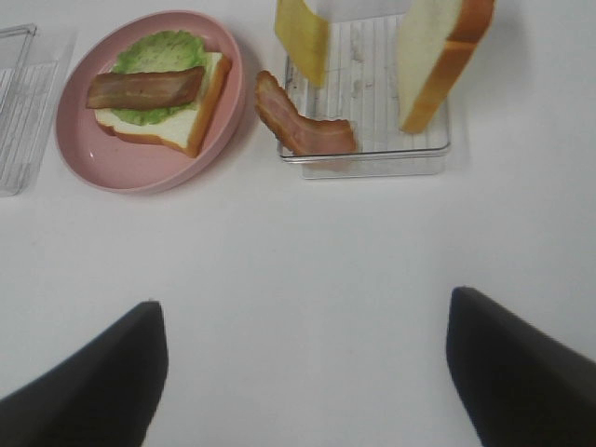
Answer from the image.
pixel (234, 320) camera depth: 37.9 cm
camera range to the tray at (372, 154): 35.1 cm
est. distance pixel (461, 272) to pixel (415, 374): 8.2 cm
